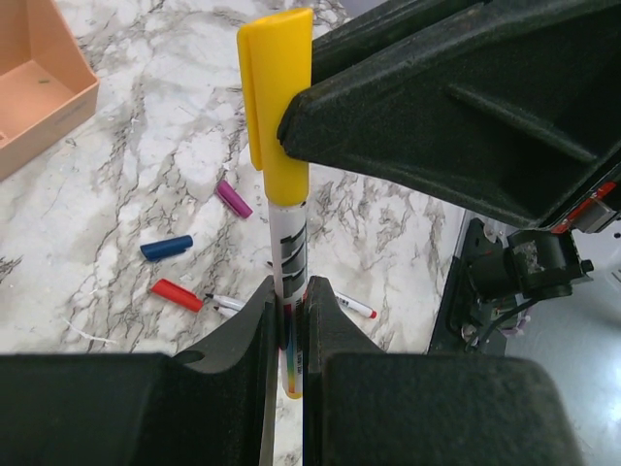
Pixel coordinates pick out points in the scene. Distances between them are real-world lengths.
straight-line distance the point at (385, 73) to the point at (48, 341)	28.9 cm
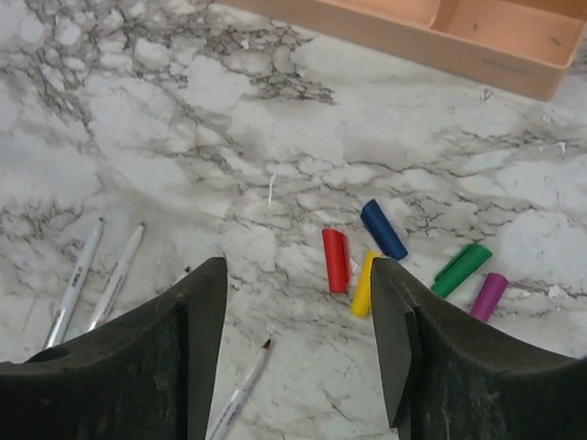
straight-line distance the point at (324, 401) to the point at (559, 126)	22.8 cm
